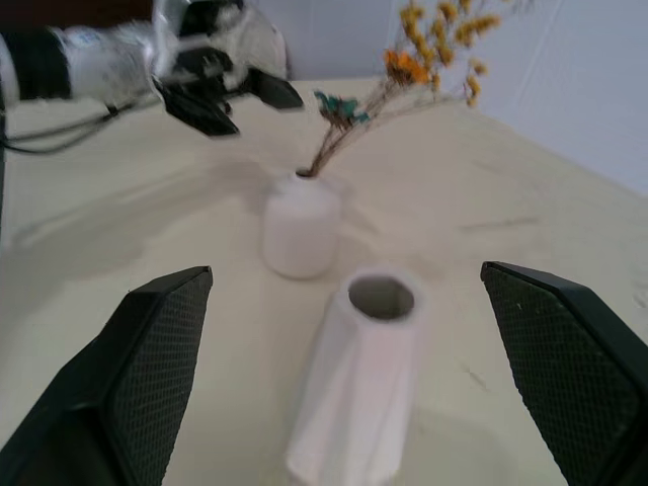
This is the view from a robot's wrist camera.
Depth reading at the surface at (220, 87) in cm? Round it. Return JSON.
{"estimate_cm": 36}

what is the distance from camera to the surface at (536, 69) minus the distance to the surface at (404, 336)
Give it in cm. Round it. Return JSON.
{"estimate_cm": 53}

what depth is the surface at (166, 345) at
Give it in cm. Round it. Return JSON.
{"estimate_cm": 7}

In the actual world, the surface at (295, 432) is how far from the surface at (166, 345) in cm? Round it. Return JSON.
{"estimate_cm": 20}

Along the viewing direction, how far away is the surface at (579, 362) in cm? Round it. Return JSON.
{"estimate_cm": 7}

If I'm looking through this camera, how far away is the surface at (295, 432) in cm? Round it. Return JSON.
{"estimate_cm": 25}

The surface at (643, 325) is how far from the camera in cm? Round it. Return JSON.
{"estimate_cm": 40}

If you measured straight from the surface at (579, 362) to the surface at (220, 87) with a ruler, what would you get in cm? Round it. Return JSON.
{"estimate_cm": 36}

